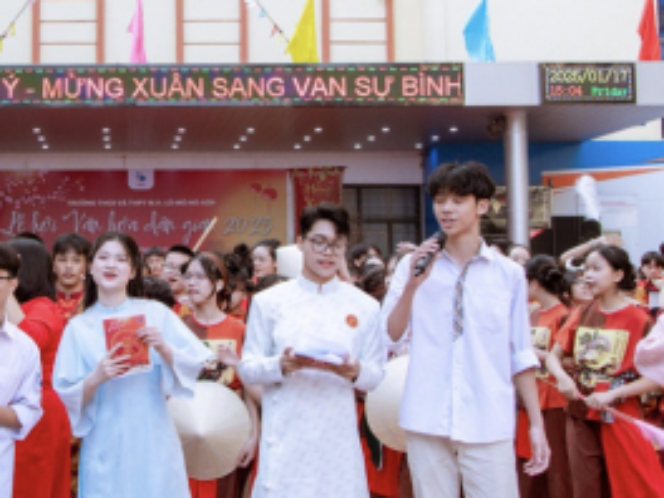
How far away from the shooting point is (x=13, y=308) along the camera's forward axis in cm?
473

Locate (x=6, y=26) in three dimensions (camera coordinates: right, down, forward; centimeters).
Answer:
(-551, -379, 1928)

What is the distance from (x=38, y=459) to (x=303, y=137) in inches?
544

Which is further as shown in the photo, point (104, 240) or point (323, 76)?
point (323, 76)

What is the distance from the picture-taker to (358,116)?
55.5 feet

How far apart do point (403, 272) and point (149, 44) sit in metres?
15.7

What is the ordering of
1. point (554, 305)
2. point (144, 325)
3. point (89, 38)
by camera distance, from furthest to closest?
point (89, 38) → point (554, 305) → point (144, 325)

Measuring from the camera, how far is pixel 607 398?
5382mm

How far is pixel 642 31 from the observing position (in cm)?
1948

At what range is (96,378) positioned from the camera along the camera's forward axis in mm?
4272

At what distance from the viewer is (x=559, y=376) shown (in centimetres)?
550

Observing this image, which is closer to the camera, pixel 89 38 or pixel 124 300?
pixel 124 300

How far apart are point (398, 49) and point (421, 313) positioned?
16.3 metres

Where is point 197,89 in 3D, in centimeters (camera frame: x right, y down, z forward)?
(-170, -203, 1482)

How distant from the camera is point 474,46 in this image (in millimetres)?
18785

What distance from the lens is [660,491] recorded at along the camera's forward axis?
249 inches

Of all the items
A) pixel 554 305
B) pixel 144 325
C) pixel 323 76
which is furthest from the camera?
pixel 323 76

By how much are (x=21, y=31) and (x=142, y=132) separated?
3408mm

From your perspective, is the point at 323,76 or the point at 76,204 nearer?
the point at 323,76

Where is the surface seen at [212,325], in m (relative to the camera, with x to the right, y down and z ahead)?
(-0.60, 0.38, 5.88)

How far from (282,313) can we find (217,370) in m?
1.12

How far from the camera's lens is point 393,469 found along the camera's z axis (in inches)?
242

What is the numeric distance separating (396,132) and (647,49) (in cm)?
419
